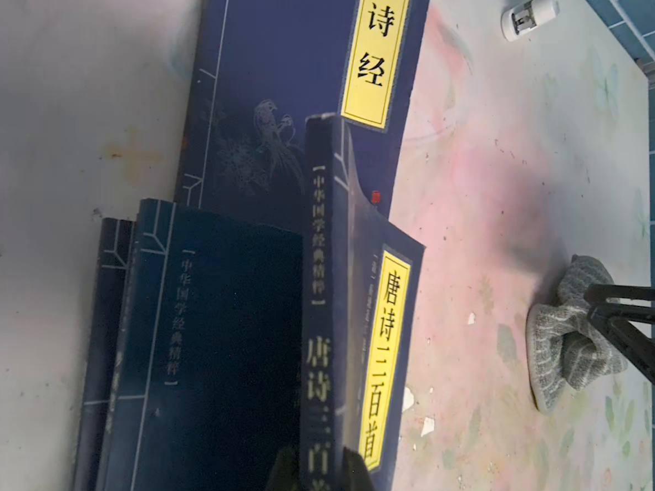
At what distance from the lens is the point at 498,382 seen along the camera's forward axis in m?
0.35

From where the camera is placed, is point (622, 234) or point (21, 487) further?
point (622, 234)

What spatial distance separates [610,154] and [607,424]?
0.34 meters

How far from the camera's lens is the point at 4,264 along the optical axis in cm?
14.0

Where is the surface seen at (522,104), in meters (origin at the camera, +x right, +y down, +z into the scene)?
(0.199, -0.135, 0.386)

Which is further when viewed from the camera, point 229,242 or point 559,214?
point 559,214

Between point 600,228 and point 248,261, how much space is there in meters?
0.54

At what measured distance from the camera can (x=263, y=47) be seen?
0.20m

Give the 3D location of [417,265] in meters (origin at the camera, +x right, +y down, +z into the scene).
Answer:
(0.042, 0.009, 0.177)

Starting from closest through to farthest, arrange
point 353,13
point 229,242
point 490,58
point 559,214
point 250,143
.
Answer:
point 229,242
point 250,143
point 353,13
point 490,58
point 559,214

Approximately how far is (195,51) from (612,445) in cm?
66.1

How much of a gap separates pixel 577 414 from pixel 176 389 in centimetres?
49.4

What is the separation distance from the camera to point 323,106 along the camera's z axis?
0.22 metres

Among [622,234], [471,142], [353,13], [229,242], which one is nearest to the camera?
[229,242]

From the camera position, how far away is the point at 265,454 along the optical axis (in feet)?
0.47

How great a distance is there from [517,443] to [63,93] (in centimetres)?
43.6

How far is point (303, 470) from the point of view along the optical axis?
0.251 feet

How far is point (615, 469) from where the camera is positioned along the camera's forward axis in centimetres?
53.0

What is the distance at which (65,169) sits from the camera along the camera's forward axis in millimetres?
152

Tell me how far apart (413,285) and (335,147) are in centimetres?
10.4

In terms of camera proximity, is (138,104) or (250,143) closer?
(138,104)

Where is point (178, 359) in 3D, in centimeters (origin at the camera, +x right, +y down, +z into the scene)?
(-5.3, 3.8, 13.2)

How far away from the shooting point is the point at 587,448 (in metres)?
0.47
